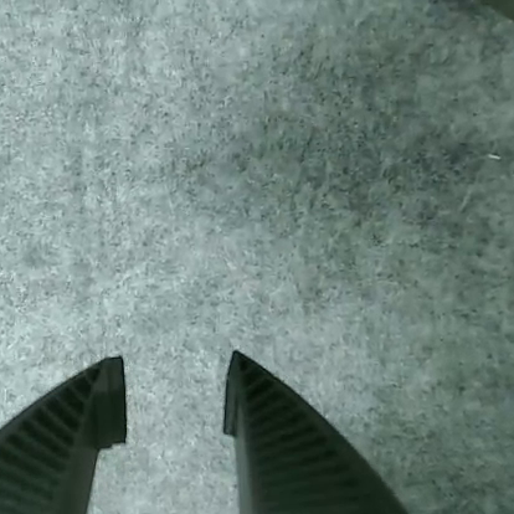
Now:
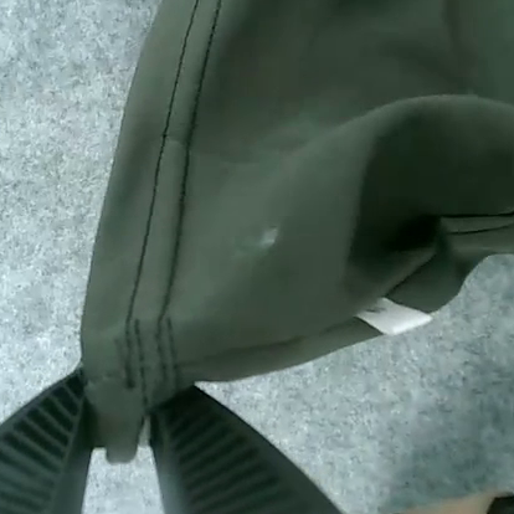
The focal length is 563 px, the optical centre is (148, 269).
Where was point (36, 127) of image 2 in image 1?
out of view
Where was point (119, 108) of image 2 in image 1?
[76, 51]
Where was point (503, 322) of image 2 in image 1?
[416, 372]
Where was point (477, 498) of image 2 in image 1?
out of view
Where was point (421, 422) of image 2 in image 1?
hidden
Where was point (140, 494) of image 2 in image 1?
hidden
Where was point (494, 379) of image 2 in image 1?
[395, 430]
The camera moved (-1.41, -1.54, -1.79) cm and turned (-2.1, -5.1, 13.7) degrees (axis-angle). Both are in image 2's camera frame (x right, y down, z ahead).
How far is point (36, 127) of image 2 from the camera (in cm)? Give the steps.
Same point in image 1: out of view, so can't triangulate
Depth by eye: about 21.3 cm
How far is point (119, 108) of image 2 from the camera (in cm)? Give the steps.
Same point in image 1: (76, 51)
Lens distortion: small
Without the rotation = (76, 51) rotated by (2.1, 5.1, -13.7) degrees = (73, 47)
Shift in y = 47 - 108 = -61 px
Pixels from centre = 47 - 269 = -222 px
Depth = (focal length * move down - pixels from centre * move ahead) / shift = (563 * (-1.54) - (-222) * (-1.79)) / (-61) = (-867.02 - 397.38) / (-61) = -1264.4 / (-61) = 20.7 cm
